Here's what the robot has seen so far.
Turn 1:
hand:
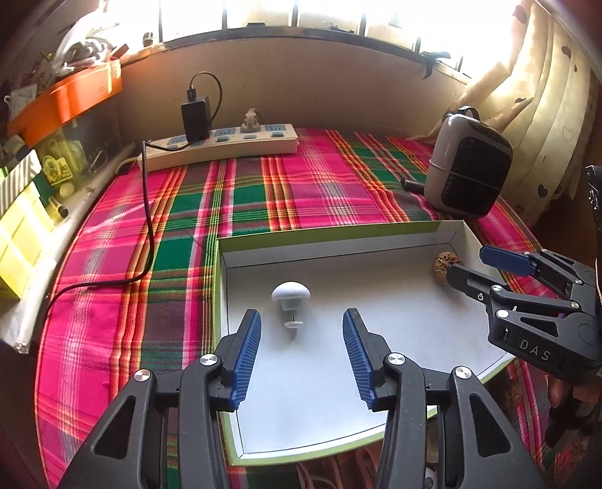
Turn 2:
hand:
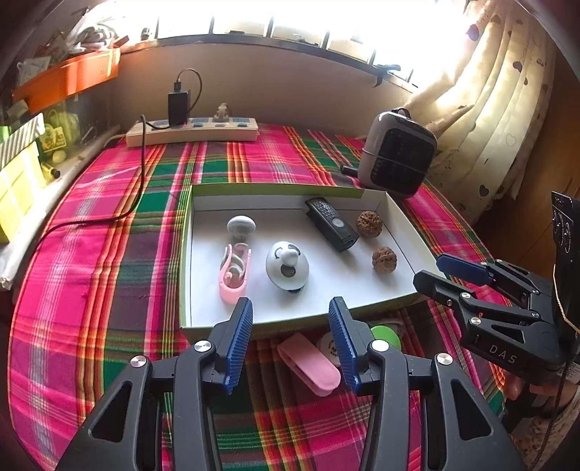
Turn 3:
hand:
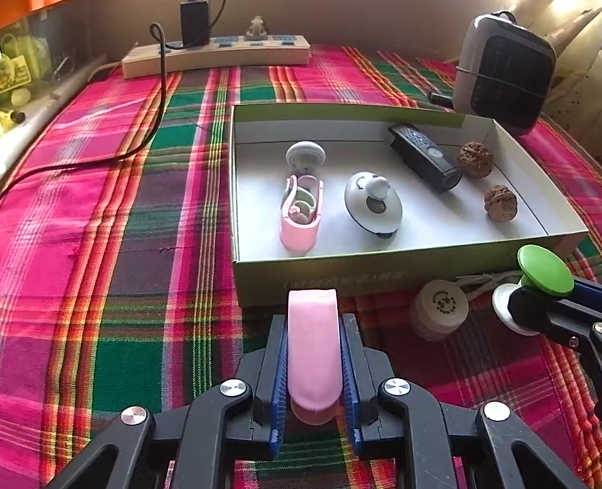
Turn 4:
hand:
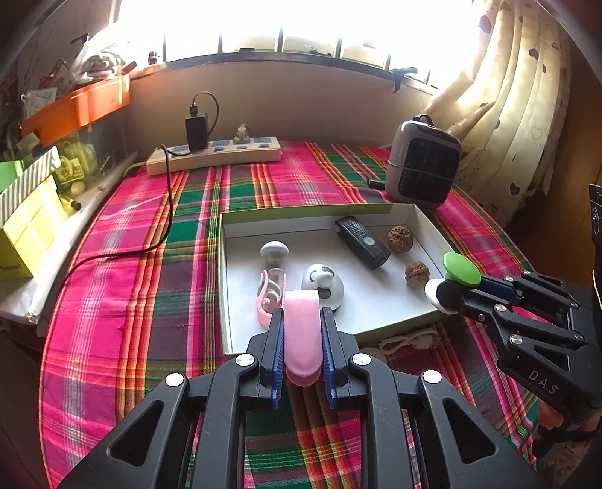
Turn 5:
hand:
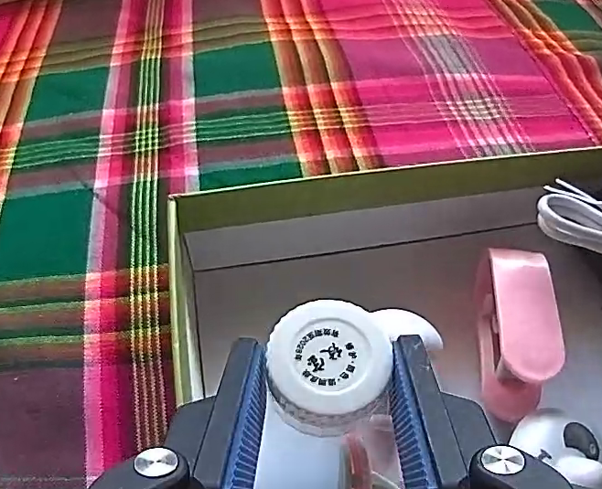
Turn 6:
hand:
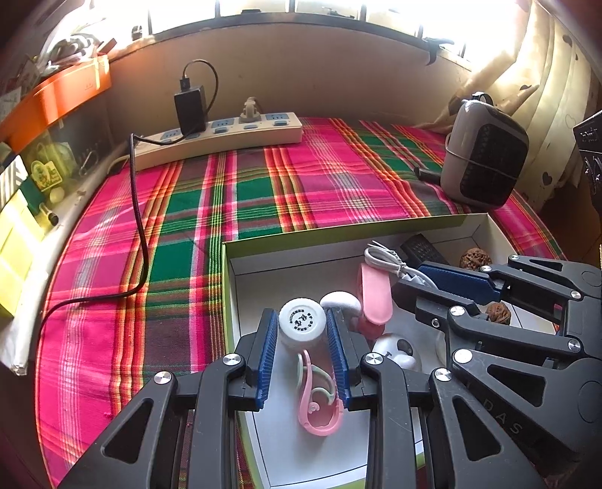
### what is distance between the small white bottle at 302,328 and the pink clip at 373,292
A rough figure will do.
2 in

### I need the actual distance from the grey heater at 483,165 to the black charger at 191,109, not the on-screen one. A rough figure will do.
14 in

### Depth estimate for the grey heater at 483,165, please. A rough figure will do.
7 in

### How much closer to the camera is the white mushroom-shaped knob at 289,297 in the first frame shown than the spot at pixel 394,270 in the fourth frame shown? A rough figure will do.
3 in

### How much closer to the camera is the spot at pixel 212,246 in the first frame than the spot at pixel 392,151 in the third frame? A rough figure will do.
2 in

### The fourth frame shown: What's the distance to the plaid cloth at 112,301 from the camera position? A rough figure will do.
7 in

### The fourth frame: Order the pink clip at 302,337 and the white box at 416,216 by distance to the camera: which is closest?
the pink clip

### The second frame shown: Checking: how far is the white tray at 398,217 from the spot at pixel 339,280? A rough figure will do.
5 in

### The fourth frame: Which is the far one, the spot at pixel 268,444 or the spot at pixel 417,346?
the spot at pixel 417,346

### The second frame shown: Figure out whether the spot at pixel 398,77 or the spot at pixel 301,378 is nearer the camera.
the spot at pixel 301,378

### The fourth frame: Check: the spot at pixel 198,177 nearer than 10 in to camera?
no

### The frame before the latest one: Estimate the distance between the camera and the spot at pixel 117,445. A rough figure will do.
6 in

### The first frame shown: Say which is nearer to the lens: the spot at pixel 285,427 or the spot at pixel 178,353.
the spot at pixel 285,427

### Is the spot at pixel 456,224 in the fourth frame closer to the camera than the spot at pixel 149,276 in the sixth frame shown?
no

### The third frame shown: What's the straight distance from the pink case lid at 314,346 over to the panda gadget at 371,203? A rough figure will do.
4 in

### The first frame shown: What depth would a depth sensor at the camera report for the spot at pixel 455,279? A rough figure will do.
6 in

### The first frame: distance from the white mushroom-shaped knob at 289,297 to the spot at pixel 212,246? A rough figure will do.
4 in

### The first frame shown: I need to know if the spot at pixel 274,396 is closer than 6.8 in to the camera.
yes

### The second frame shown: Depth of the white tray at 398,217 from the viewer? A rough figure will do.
10 in

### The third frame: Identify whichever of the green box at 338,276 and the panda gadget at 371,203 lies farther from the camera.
the panda gadget

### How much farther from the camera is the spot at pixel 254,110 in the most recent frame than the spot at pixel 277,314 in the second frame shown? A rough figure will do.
5 in

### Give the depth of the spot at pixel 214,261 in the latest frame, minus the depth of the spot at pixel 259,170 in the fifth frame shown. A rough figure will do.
-1 in

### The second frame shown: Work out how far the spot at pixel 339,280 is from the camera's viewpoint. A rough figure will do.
8 in

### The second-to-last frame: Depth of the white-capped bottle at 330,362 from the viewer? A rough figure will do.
4 in

